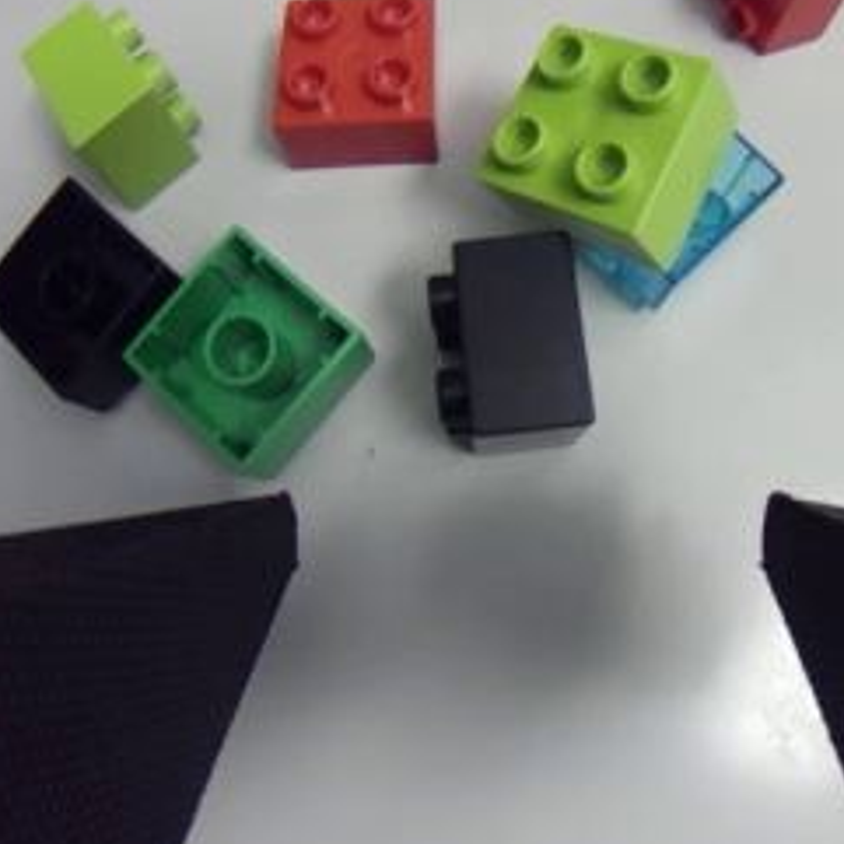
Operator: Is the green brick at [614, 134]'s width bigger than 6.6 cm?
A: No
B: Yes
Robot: A: No
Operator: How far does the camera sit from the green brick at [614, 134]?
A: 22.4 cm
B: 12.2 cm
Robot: B: 12.2 cm
